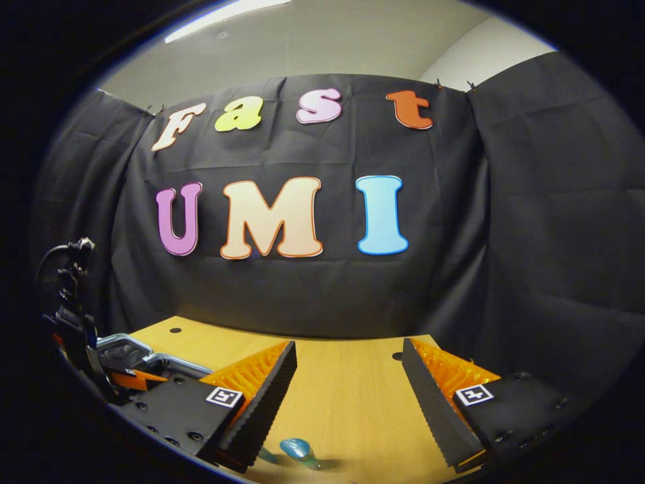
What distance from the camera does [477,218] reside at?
0.712 meters

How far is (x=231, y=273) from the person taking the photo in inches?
30.51

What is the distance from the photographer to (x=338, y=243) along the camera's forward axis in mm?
769

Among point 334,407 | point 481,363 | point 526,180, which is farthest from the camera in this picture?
point 481,363

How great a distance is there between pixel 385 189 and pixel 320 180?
0.249 metres

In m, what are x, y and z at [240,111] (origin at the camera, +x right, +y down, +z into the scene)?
(-0.432, -0.729, 0.824)

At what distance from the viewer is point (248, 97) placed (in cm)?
82.9

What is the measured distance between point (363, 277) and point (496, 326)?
636mm

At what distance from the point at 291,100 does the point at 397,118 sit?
51.2cm

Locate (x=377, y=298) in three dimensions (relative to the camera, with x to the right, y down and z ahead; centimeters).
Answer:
(19.8, 23.8, 74.6)

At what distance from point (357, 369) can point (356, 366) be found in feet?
0.066

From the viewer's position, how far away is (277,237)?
78.2 cm

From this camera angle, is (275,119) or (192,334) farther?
(275,119)

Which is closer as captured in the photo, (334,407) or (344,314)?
(334,407)

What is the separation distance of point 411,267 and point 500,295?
1.390ft

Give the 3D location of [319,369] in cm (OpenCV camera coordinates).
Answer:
(-2.3, 43.3, 54.4)

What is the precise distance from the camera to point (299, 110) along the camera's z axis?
32.16 inches

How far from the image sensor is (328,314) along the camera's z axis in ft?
2.495

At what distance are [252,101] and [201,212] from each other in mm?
677

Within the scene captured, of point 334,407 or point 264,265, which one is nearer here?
point 334,407

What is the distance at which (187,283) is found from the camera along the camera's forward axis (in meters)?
0.782

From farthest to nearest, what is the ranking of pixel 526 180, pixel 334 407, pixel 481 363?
pixel 481 363
pixel 526 180
pixel 334 407

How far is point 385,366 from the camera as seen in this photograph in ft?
1.796
